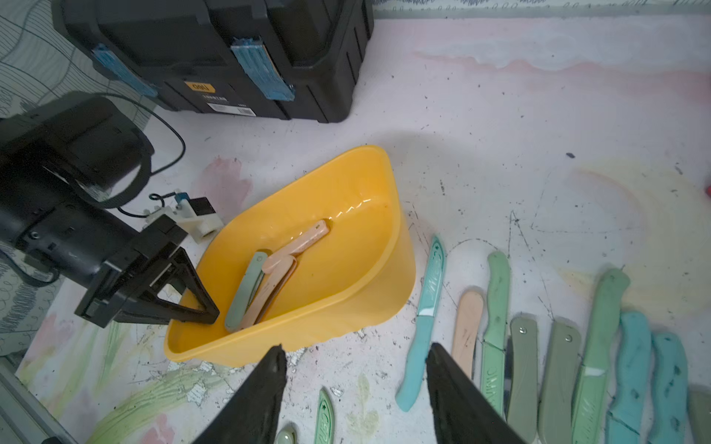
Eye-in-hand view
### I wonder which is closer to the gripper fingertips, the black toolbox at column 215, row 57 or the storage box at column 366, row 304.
Between the black toolbox and the storage box, the end effector is closest to the storage box.

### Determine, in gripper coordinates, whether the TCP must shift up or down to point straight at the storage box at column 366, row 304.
In gripper coordinates, the vertical direction toward the storage box at column 366, row 304 is down.

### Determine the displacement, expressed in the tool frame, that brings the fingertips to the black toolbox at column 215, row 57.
The fingertips will meet the black toolbox at column 215, row 57 after a gripper-frame move of 167 mm left, 115 mm up and 284 mm forward.

